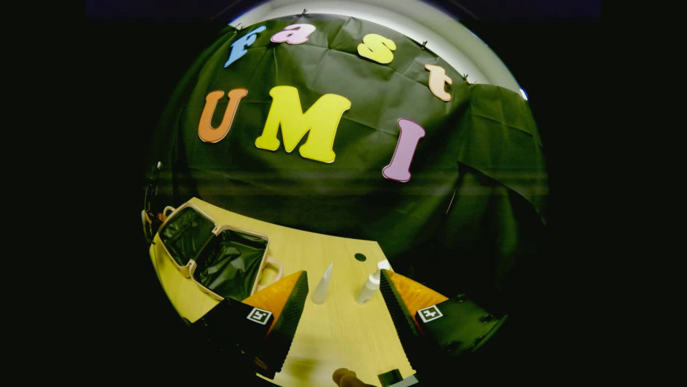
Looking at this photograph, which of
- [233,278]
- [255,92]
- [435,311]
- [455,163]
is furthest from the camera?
[455,163]

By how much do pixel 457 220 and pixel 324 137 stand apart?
36.57 inches

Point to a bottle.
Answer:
(369, 287)

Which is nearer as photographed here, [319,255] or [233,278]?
[233,278]

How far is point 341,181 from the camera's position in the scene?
755mm

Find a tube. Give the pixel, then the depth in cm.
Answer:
(323, 284), 39.1 cm

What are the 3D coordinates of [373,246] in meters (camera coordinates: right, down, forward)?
(0.167, 0.216, 0.878)

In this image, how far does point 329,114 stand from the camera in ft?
2.07

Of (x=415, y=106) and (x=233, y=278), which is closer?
(x=233, y=278)

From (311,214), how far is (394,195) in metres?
0.42

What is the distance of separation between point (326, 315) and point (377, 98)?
93.5 centimetres

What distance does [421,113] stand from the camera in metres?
0.66

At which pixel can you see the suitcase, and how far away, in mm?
[214, 253], 424 mm

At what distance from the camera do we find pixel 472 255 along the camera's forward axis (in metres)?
0.84

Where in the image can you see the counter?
[337,333]

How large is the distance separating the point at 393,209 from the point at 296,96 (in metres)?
0.77

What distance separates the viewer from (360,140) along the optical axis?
691mm

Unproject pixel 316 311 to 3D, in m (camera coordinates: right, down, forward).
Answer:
(-0.072, 0.330, 0.423)

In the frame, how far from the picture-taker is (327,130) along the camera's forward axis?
662 millimetres

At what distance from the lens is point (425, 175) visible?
2.695 feet

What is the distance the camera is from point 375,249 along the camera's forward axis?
0.85 meters
